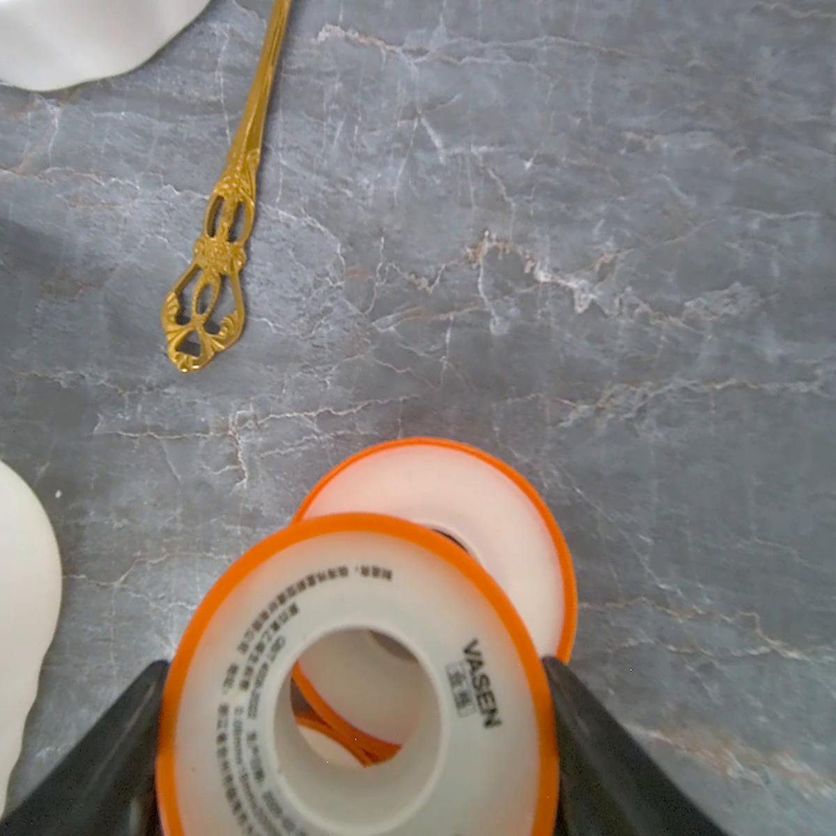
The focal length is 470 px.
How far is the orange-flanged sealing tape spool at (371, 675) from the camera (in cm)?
7.9
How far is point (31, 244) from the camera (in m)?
0.149
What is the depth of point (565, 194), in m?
0.139
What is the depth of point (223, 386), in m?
0.143
